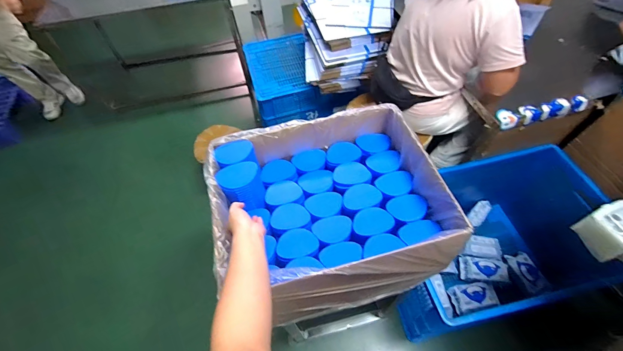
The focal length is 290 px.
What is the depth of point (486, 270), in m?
1.347
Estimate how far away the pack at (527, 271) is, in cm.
132.8
